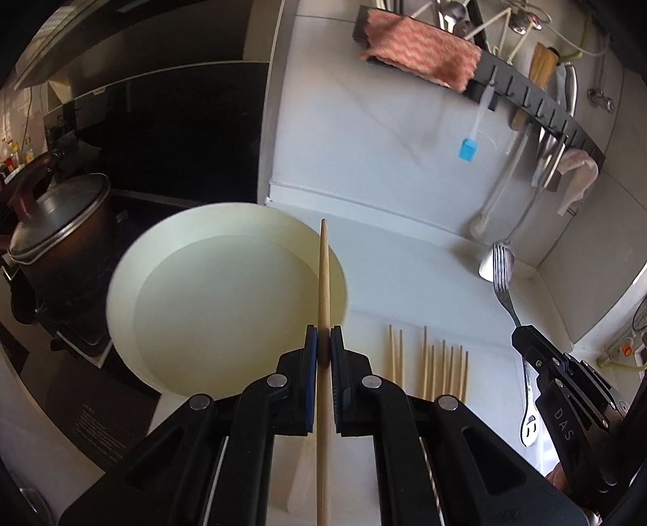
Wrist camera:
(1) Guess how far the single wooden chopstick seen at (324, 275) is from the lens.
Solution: 154 mm
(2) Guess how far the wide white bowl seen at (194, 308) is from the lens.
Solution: 276 mm
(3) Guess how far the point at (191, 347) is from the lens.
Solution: 241 mm
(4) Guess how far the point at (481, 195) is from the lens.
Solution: 434 mm
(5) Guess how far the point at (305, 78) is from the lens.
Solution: 340 mm
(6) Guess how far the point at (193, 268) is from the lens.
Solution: 317 mm
